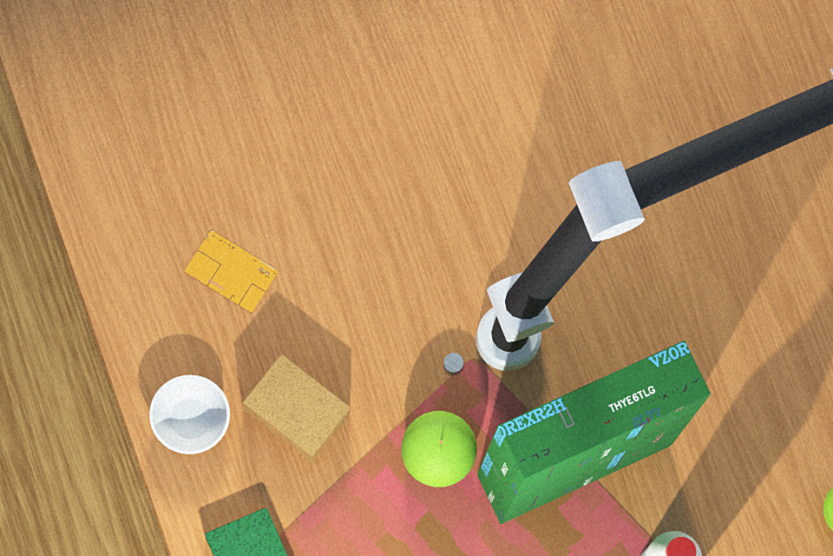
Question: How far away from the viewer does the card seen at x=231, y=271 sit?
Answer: Somewhere near 3.35 meters.

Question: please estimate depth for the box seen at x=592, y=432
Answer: Roughly 3.02 meters.

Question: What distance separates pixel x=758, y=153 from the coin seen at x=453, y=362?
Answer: Straight line: 0.55 meters.

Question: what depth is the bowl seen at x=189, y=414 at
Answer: It's about 3.31 meters away.

